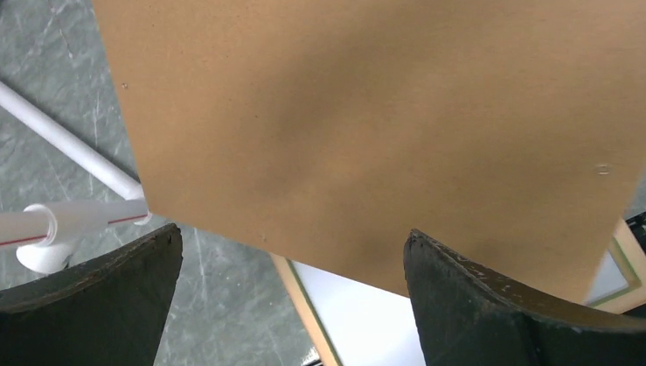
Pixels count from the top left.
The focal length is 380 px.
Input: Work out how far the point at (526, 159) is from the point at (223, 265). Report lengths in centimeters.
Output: 36.6 cm
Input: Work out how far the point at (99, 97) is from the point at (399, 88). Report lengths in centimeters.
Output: 44.9 cm
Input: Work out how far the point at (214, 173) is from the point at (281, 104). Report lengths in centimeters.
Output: 7.7 cm
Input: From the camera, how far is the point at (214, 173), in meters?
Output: 0.251 m
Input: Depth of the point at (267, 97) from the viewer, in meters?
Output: 0.206 m
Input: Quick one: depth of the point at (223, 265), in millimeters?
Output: 447 mm
